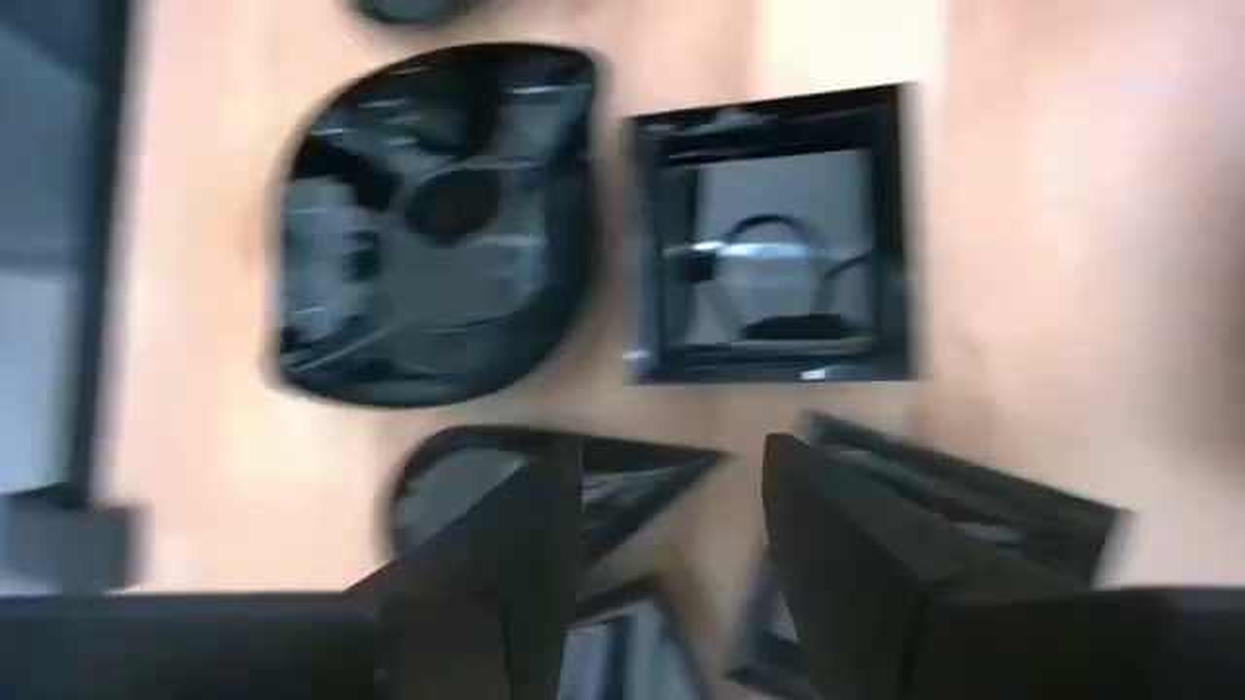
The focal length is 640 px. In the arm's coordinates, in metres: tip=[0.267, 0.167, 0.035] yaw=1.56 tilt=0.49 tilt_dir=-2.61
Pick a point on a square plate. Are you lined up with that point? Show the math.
Square plate: pixel (769, 234)
Going straight down, the gripper lands at: (704, 448)
Error right in the image ~ 0.014 m
Error up in the image ~ 0.047 m
Image right, in the arm's axes = (cos(yaw), sin(yaw)) = (cos(1.56), sin(1.56)) = (0.011, 1.000)
Image up, in the arm's axes = (-sin(yaw), cos(yaw)) = (-1.000, 0.011)
Move = error right * image right + error up * image up = 0.014 * (0.011, 1.000) + 0.047 * (-1.000, 0.011) = (-0.047, 0.015) m
Goal = tip + move = (0.267, 0.167) + (-0.047, 0.015) = (0.220, 0.182) m
Distance to move = sqrt((-0.047)**2 + 0.015**2) = 0.049 m
Lined up (within 0.02 m)? 0.049 >= 0.02, so no
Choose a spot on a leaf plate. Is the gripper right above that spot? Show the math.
Leaf plate: pixel (430, 224)
Going straight down, the gripper lands at: (704, 448)
Error right in the image ~ -0.062 m
Error up in the image ~ 0.050 m
Image right, in the arm's axes = (cos(yaw), sin(yaw)) = (cos(1.56), sin(1.56)) = (0.011, 1.000)
Image up, in the arm's axes = (-sin(yaw), cos(yaw)) = (-1.000, 0.011)
Move = error right * image right + error up * image up = -0.062 * (0.011, 1.000) + 0.050 * (-1.000, 0.011) = (-0.051, -0.061) m
Goal = tip + move = (0.267, 0.167) + (-0.051, -0.061) = (0.216, 0.106) m
Distance to move = sqrt((-0.051)**2 + (-0.061)**2) = 0.080 m
Lined up (within 0.02 m)? 0.080 >= 0.02, so no
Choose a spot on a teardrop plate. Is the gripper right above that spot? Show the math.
Teardrop plate: pixel (448, 490)
Going straight down, the gripper lands at: (704, 448)
Error right in the image ~ -0.066 m
Error up in the image ~ -0.014 m
Image right, in the arm's axes = (cos(yaw), sin(yaw)) = (cos(1.56), sin(1.56)) = (0.011, 1.000)
Image up, in the arm's axes = (-sin(yaw), cos(yaw)) = (-1.000, 0.011)
Move = error right * image right + error up * image up = -0.066 * (0.011, 1.000) + (-0.014) * (-1.000, 0.011) = (0.013, -0.066) m
Goal = tip + move = (0.267, 0.167) + (0.013, -0.066) = (0.280, 0.101) m
Distance to move = sqrt(0.013**2 + (-0.066)**2) = 0.067 m
Lined up (within 0.02 m)? 0.067 >= 0.02, so no
